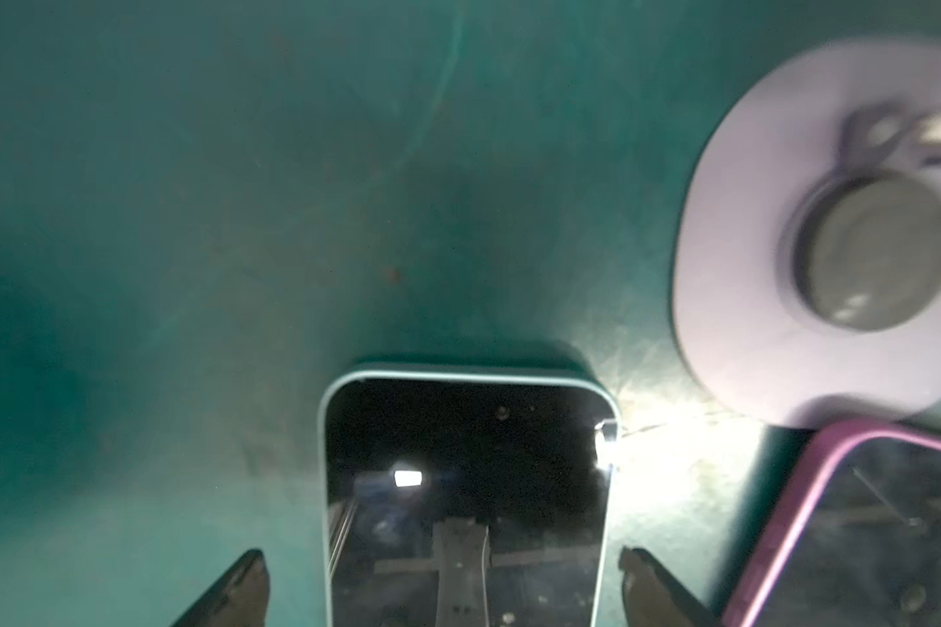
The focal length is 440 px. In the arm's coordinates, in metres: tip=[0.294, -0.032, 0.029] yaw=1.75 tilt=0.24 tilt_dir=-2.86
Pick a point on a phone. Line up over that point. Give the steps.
Phone: pixel (465, 528)
Where the gripper would land: (440, 514)
Error right in the image ≈ 0.007 m
Error up in the image ≈ -0.004 m
Image right, in the arm's axes = (cos(yaw), sin(yaw)) = (cos(1.75), sin(1.75)) = (-0.178, 0.984)
Image up, in the arm's axes = (-sin(yaw), cos(yaw)) = (-0.984, -0.178)
Move = error right × image right + error up × image up = 0.007 × (-0.178, 0.984) + (-0.004) × (-0.984, -0.178) = (0.003, 0.008) m
Target = tip + move = (0.294, -0.032) + (0.003, 0.008) = (0.297, -0.024) m
Distance to move = √(0.003² + 0.008²) = 0.009 m
Lined up already (within 0.02 m)? 0.009 < 0.02, so yes
